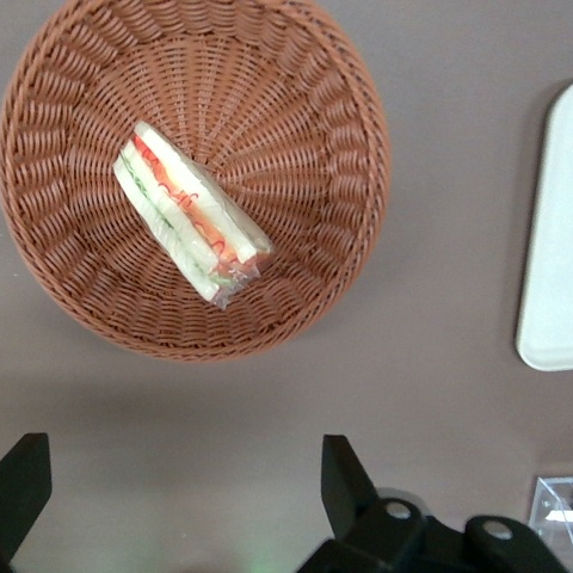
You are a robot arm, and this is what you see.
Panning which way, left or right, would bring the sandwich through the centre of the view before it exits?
left
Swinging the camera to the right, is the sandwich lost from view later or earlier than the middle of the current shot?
earlier
